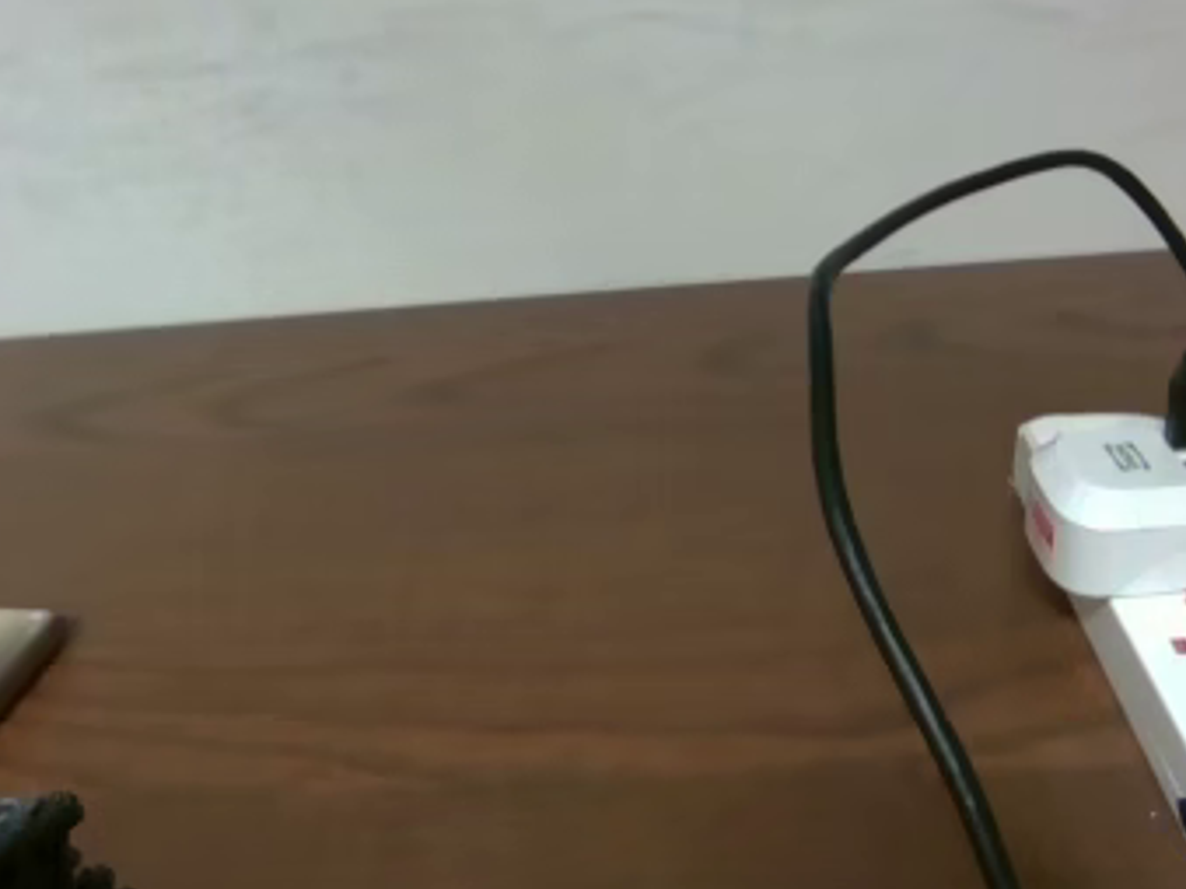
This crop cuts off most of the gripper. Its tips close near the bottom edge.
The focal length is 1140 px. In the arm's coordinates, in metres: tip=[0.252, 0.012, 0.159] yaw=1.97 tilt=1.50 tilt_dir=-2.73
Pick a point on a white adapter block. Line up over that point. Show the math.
White adapter block: pixel (1152, 491)
Spot straight below the gripper: below the picture
Offset right in the picture ≈ 0.147 m
Offset up in the picture ≈ 0.209 m
Picture right, in the arm's axes = (cos(yaw), sin(yaw)) = (cos(1.97), sin(1.97)) = (-0.389, 0.921)
Picture up, in the arm's axes = (-sin(yaw), cos(yaw)) = (-0.921, -0.389)
Move = offset right × picture right + offset up × picture up = 0.147 × (-0.389, 0.921) + 0.209 × (-0.921, -0.389) = (-0.250, 0.054) m
Target = tip + move = (0.252, 0.012) + (-0.250, 0.054) = (0.002, 0.066) m
Distance to move = √((-0.250)² + 0.054²) = 0.256 m
Lined up to begin with (within 0.02 m)? 0.256 ≥ 0.02, so no
